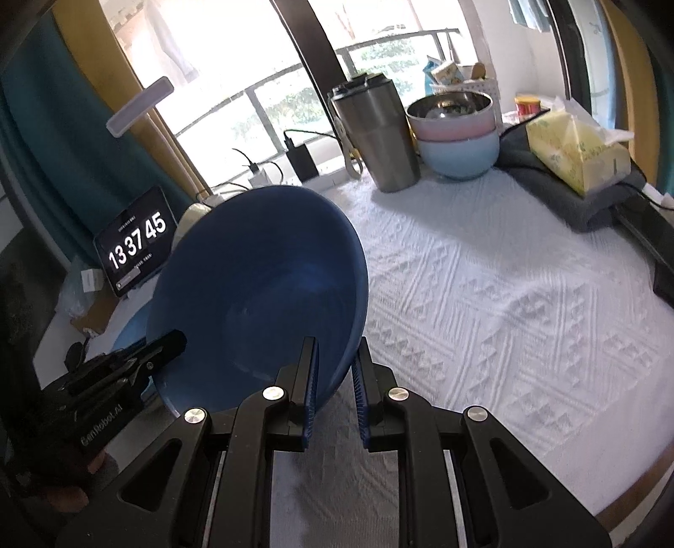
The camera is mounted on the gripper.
farther-by the surface at x=250, y=103 vs the surface at x=138, y=279:
42.9 inches
farther-by the surface at x=151, y=210 vs the surface at x=366, y=146:
6.1 inches
farther-by the surface at x=190, y=82 vs the surface at x=202, y=255:
25.4 inches
depth reading for the surface at x=378, y=166:
12.8 inches
Euclidean distance the surface at x=366, y=146 to the surface at x=190, y=82:
45.6 inches
